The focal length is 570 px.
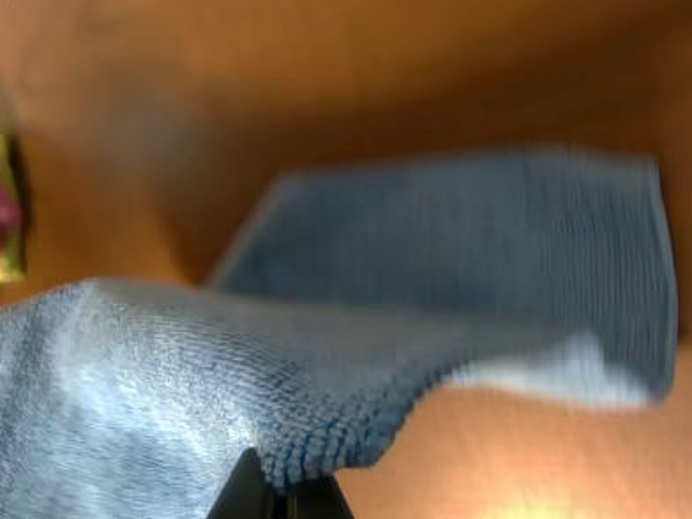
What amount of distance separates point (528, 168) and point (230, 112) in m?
0.170

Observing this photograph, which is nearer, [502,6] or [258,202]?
[502,6]

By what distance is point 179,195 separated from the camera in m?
0.346

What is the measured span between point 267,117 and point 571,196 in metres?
0.159

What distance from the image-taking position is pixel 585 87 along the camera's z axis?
216 millimetres

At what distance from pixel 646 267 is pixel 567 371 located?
4.4cm

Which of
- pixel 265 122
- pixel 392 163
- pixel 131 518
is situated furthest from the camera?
pixel 265 122

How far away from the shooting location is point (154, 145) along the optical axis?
0.359m

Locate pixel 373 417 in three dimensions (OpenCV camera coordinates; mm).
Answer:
(4, 24, 86)

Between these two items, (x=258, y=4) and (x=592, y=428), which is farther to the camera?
(x=258, y=4)

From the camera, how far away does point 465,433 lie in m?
0.241

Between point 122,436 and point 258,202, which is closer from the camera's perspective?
point 122,436

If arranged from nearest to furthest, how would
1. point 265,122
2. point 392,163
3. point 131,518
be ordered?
1. point 131,518
2. point 392,163
3. point 265,122

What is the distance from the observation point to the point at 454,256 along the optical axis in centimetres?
23.8

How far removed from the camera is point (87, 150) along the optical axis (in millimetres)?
406

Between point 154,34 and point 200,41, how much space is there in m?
0.048

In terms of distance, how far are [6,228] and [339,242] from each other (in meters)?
0.337

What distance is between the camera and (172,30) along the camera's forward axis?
0.349 m

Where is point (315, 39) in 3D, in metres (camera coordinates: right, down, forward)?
(-0.016, -0.108, 0.285)

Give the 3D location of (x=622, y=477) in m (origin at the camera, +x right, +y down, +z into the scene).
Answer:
(0.096, 0.076, 0.209)

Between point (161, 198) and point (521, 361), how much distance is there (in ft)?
0.793

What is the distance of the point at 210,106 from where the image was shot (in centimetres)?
32.9

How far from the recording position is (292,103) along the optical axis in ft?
0.963
